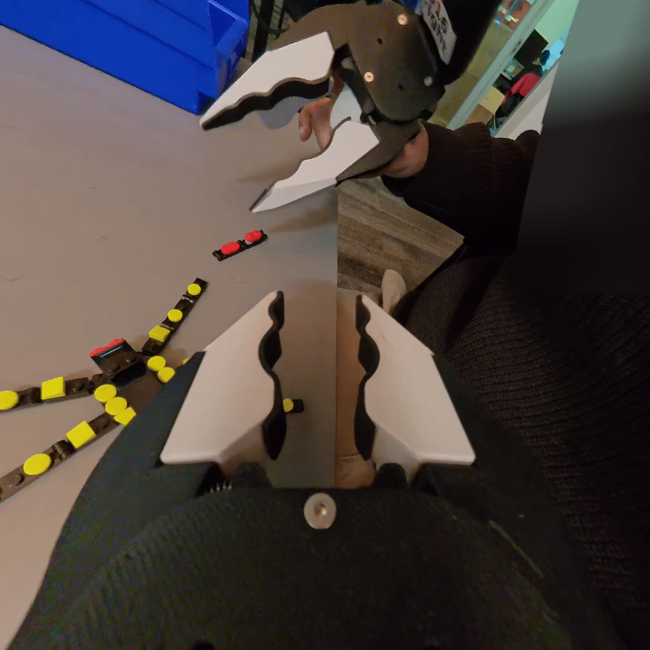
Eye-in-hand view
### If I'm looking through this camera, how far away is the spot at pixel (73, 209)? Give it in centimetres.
18.8

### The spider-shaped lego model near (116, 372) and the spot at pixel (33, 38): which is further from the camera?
spot at pixel (33, 38)

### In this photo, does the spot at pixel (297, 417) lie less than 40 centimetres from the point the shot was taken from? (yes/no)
yes

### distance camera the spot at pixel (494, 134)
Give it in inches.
149.2

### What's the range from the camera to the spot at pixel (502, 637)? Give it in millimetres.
37

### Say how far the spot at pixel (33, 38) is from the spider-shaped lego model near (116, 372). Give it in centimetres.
35.9

